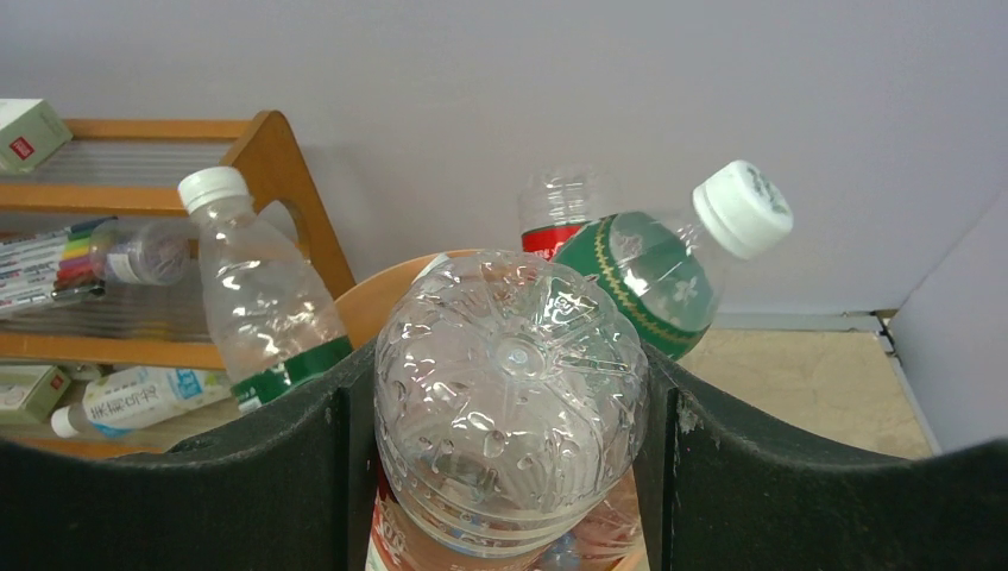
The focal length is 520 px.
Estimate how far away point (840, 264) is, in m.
0.567
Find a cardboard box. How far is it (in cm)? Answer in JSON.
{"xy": [36, 133], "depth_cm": 37.4}
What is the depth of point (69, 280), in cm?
46.9
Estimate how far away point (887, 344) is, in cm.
59.2
